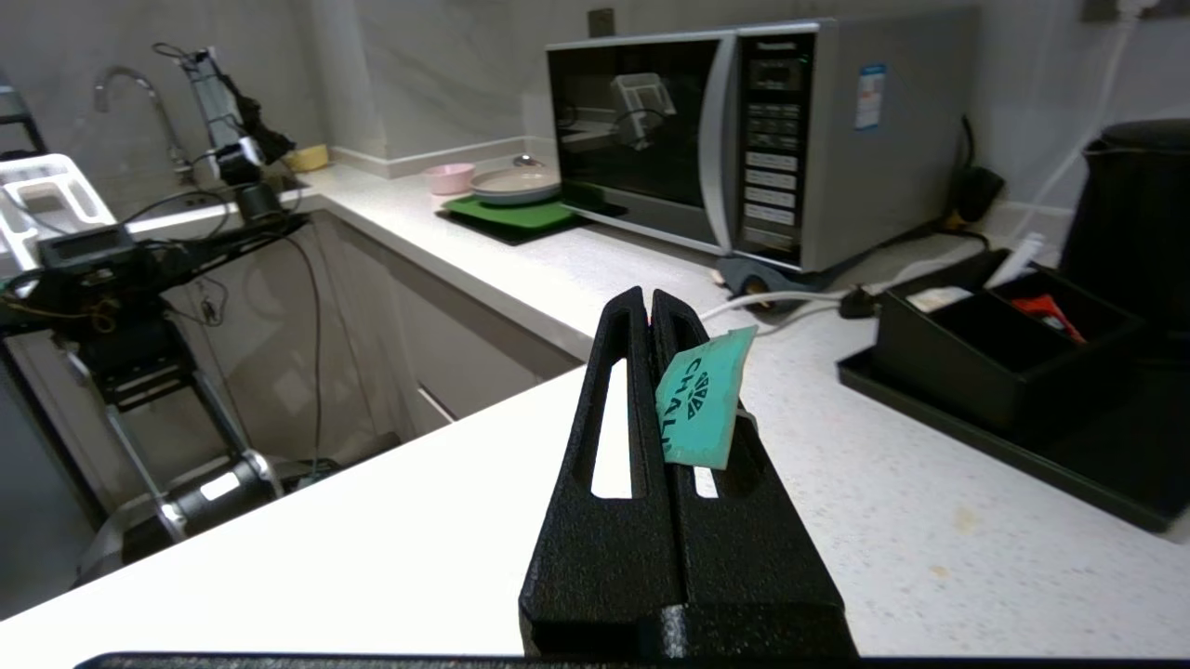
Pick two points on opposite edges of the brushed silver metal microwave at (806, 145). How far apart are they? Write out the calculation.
Physical span ~ 56.6 cm
Edges: (559, 169), (960, 131)
Span in the image = sqrt((960 - 559)**2 + (169 - 131)**2) = 403 px
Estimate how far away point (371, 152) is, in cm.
157.4
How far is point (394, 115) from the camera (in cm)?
146.8
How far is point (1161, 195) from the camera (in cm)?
47.0
